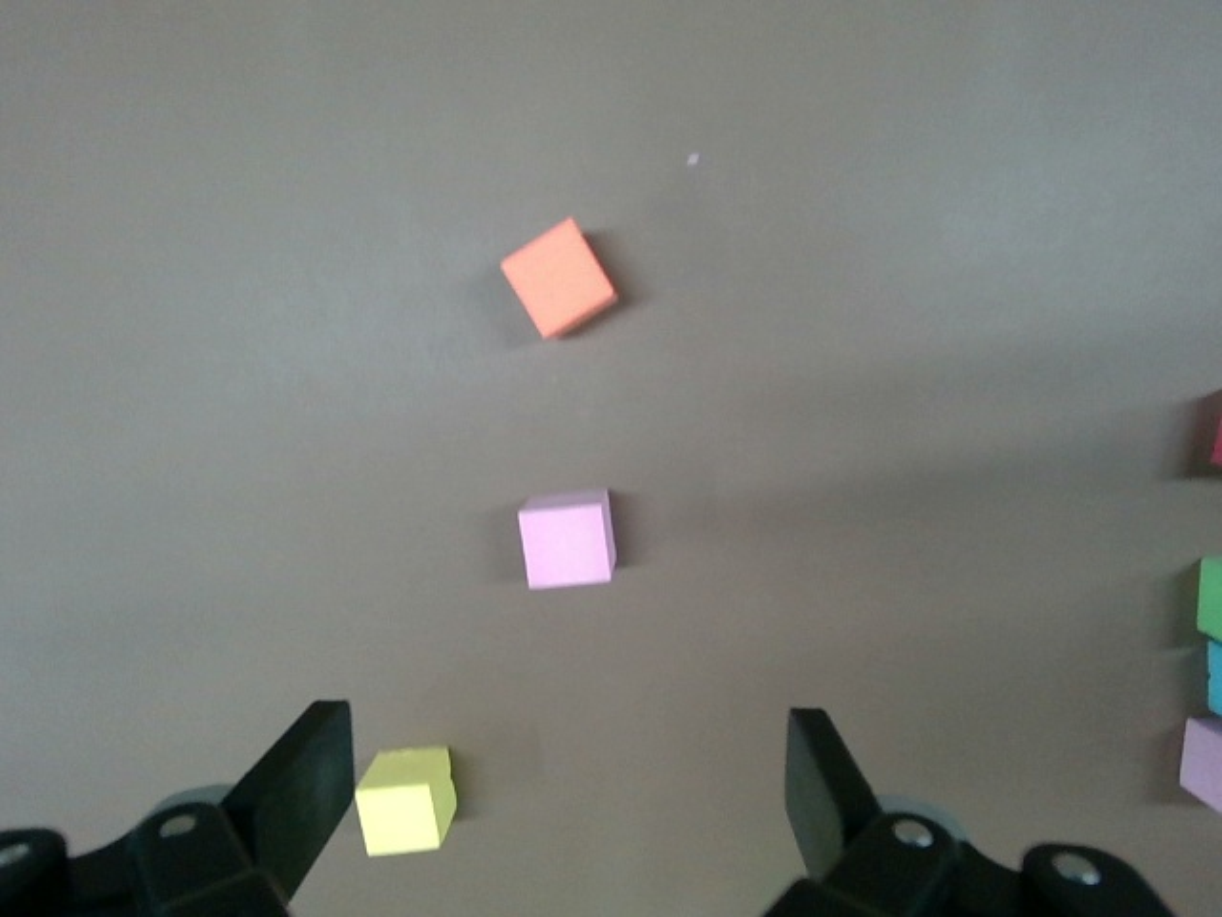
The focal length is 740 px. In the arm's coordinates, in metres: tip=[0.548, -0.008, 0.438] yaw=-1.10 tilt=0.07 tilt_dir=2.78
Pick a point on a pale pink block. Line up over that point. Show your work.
Pale pink block: at (566, 526)
Where the gripper would land: (631, 470)
Offset right in the picture ≈ -0.047 m
Offset up in the picture ≈ -0.033 m
Picture right, in the arm's axes = (cos(yaw), sin(yaw)) = (cos(-1.10), sin(-1.10)) = (0.454, -0.891)
Picture up, in the arm's axes = (-sin(yaw), cos(yaw)) = (0.891, 0.454)
Move = offset right · picture right + offset up · picture up = -0.047 · (0.454, -0.891) + (-0.033) · (0.891, 0.454) = (-0.051, 0.027) m
Goal = tip + move = (0.548, -0.008) + (-0.051, 0.027) = (0.497, 0.019) m
Length of the move = √((-0.051)² + 0.027²) = 0.058 m
Lined up before the move (within 0.02 m)? 0.058 ≥ 0.02, so no
